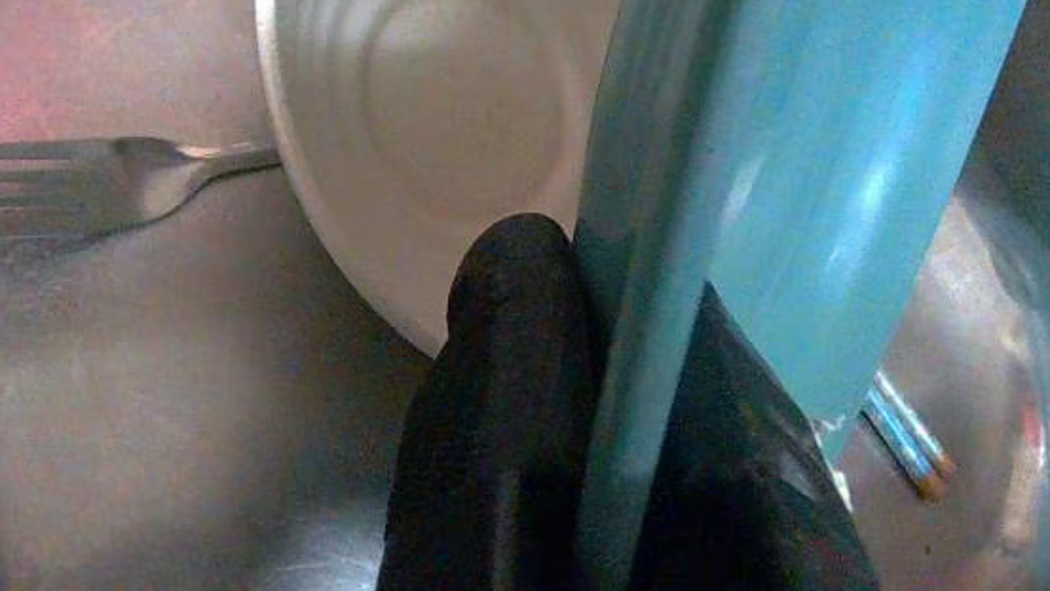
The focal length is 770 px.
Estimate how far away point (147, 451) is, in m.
0.15
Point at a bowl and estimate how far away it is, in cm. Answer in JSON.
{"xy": [388, 71], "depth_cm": 19.2}
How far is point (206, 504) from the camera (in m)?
0.16
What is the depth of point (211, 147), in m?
0.18
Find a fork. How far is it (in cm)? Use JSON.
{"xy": [73, 185], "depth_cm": 16.5}
